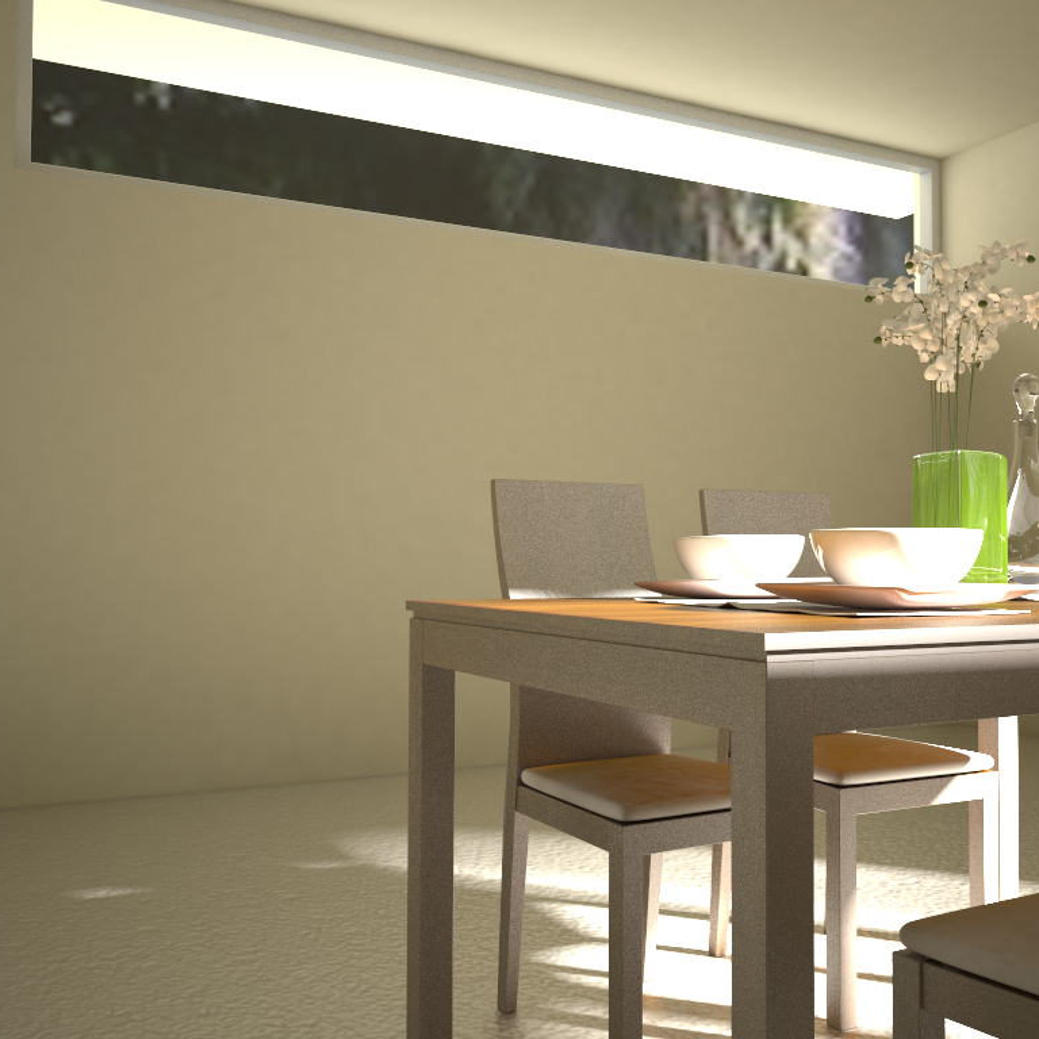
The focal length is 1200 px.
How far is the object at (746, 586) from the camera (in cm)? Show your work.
Endpoints: (636, 585), (833, 583)
Physical size: about 34.8 cm
Apparent size = sqrt((833 - 636)^2 + (585 - 583)^2) = 197 px
Distance = focal length * physical size / apparent size = 1200 * 34.8 / 197 = 212.0 cm
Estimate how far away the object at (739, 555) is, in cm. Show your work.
Endpoints: (675, 551), (802, 551)
Physical size: about 22.5 cm
Apparent size = 802 - 675 = 127 px
Distance = focal length * physical size / apparent size = 1200 * 22.5 / 127 = 212.6 cm
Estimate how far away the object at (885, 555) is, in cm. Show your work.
Endpoints: (811, 544), (982, 544)
Physical size: about 23.6 cm
Apparent size = 982 - 811 = 171 px
Distance = focal length * physical size / apparent size = 1200 * 23.6 / 171 = 165.6 cm
